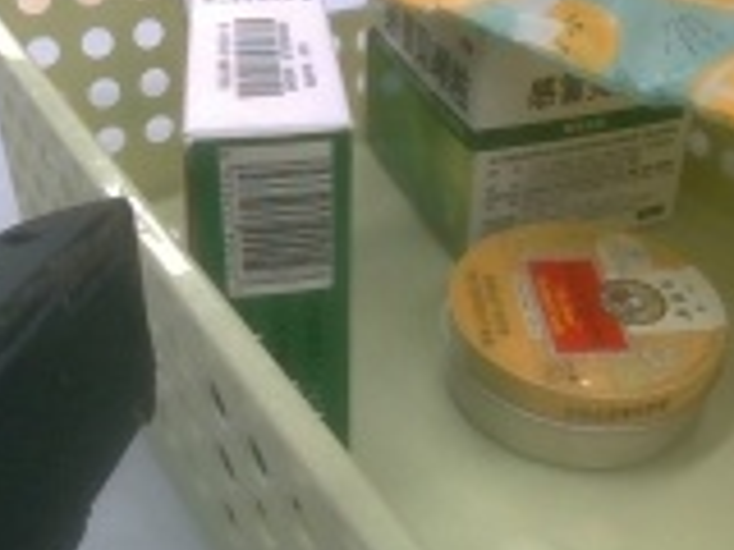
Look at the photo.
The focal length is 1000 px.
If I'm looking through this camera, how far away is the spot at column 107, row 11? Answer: It's roughly 28.8 cm from the lens.
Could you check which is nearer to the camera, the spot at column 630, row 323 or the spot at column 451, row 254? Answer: The closer one is the spot at column 630, row 323.
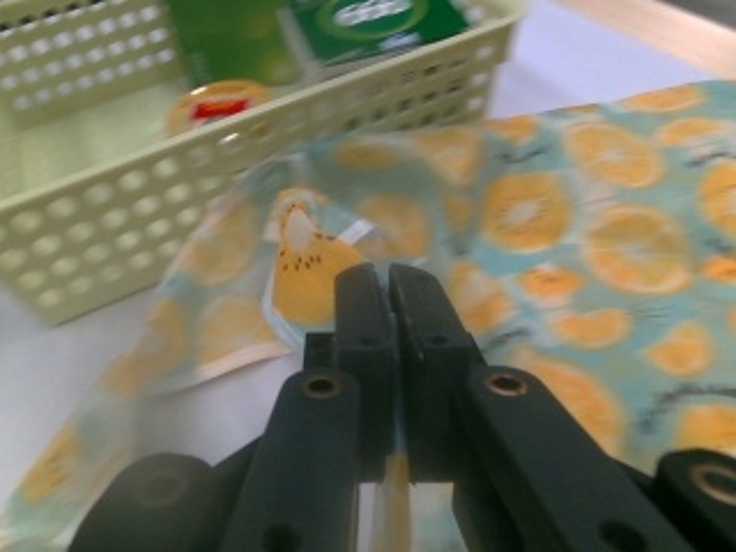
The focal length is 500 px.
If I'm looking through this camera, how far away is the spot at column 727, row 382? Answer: It's roughly 20.7 cm from the lens.
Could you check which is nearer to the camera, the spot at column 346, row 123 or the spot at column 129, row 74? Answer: The closer one is the spot at column 346, row 123.
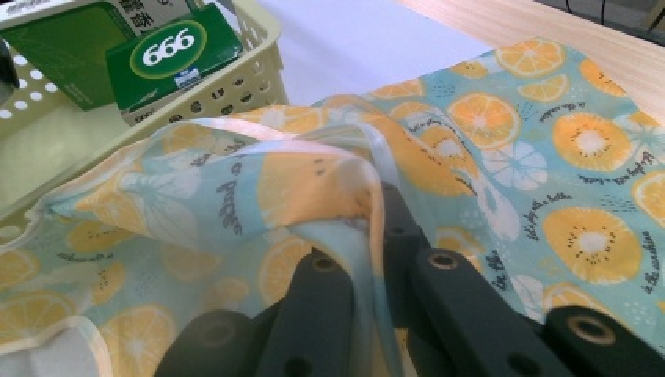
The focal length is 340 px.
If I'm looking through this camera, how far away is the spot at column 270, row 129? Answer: It's roughly 15.7 cm from the lens.
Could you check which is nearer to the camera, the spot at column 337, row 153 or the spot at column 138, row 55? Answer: The closer one is the spot at column 337, row 153.
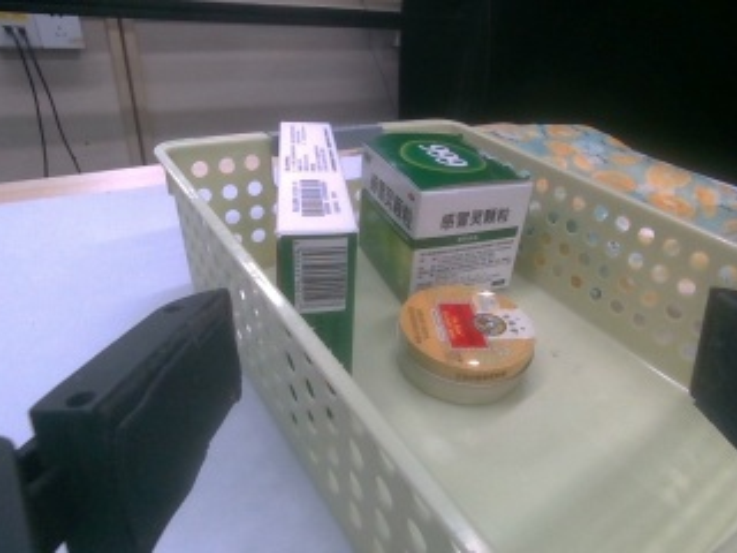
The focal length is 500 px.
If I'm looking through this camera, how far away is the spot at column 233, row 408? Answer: It's roughly 22.9 cm from the lens.
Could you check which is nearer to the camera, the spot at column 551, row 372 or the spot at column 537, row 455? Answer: The closer one is the spot at column 537, row 455.
